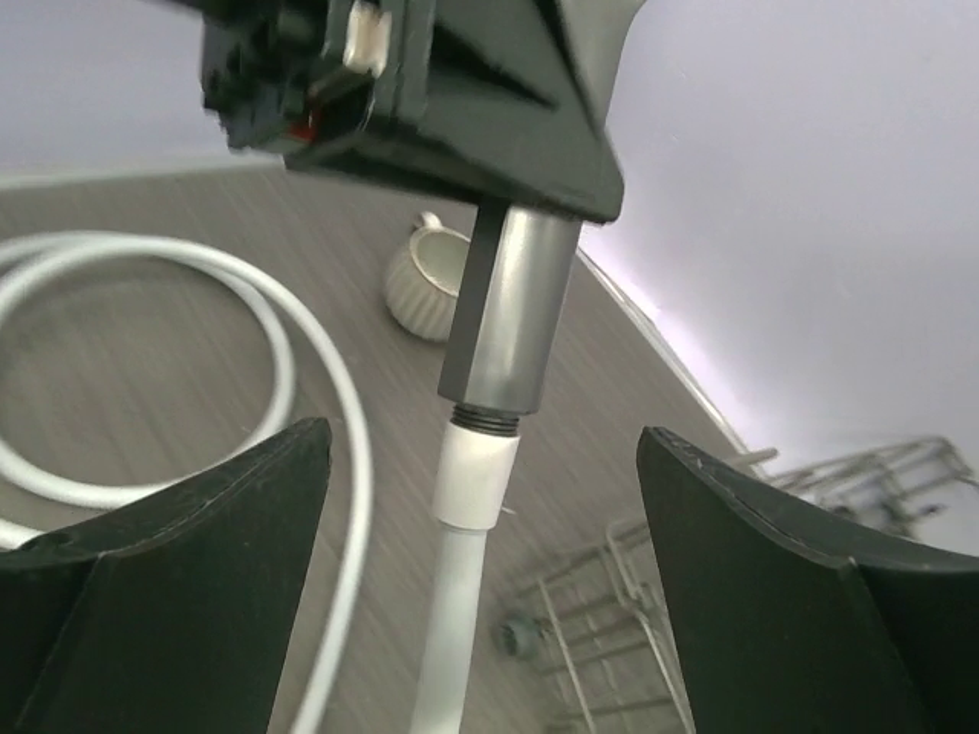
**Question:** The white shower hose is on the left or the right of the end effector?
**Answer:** Left.

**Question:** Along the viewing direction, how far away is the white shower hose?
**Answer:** 17.2 inches.

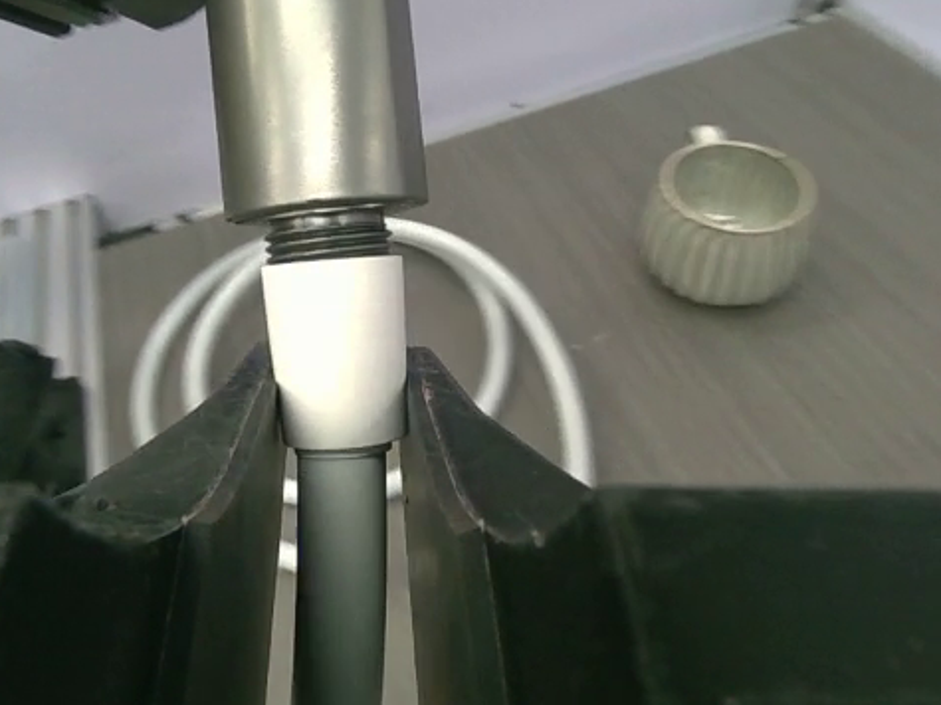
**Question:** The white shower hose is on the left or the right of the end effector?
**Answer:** Left.

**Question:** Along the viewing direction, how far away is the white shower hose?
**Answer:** 23.0 inches.

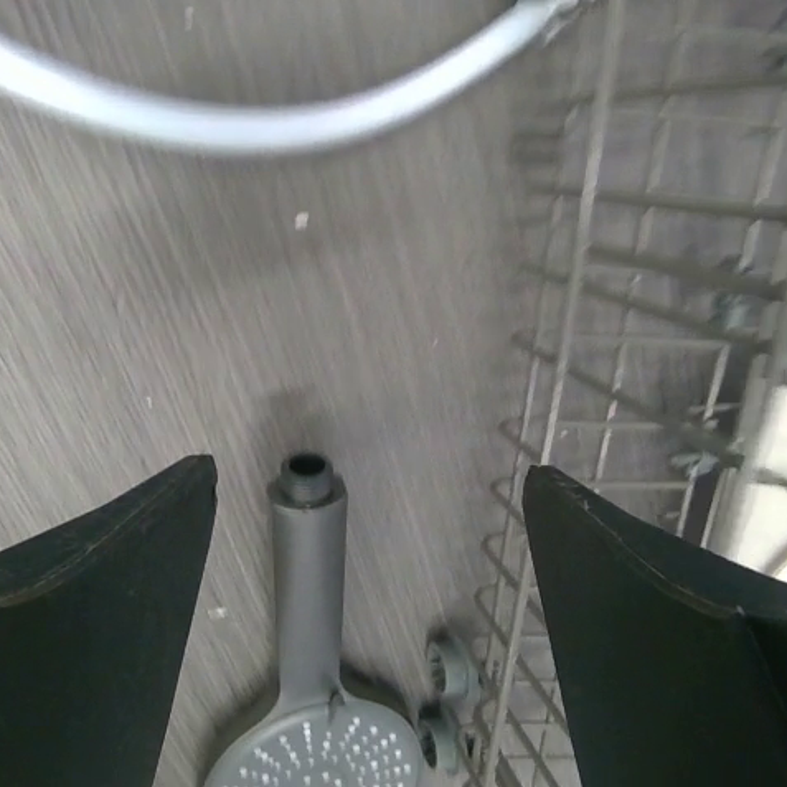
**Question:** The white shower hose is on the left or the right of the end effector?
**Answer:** Left.

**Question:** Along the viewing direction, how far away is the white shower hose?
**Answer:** 8.5 inches.

